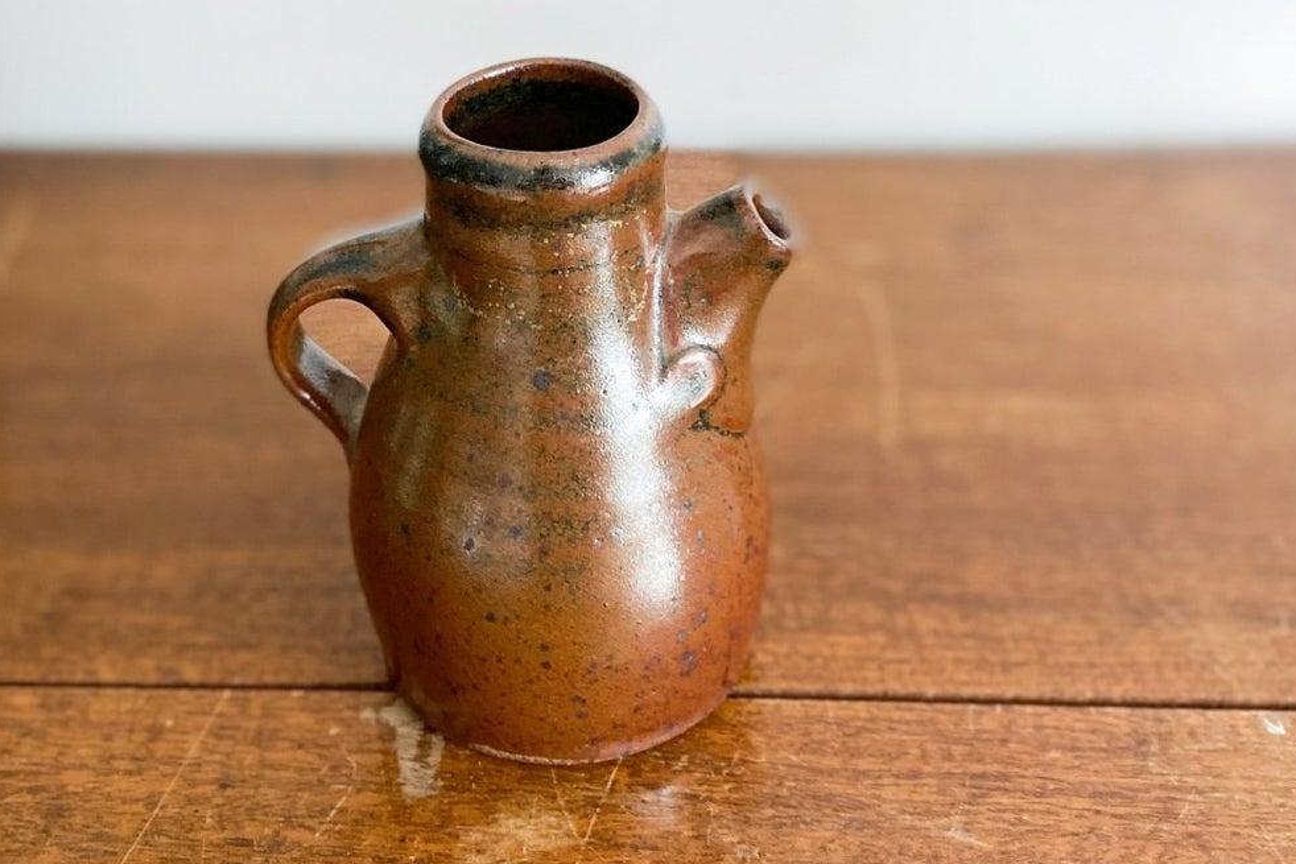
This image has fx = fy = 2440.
Any idea how far the pitcher neck at (543, 166) is from the pitcher spout at (723, 288)? -> 5.4 cm
Depth to the pitcher neck, please. -> 44.1 cm
distance from camera to the pitcher spout? -> 47.7 cm
Range to the small brown pitcher vase at (553, 421)? -> 46.0 cm
Give me the difference in range between the point at (1164, 123) and the point at (1162, 782), the first being farther. -> 21.1 cm
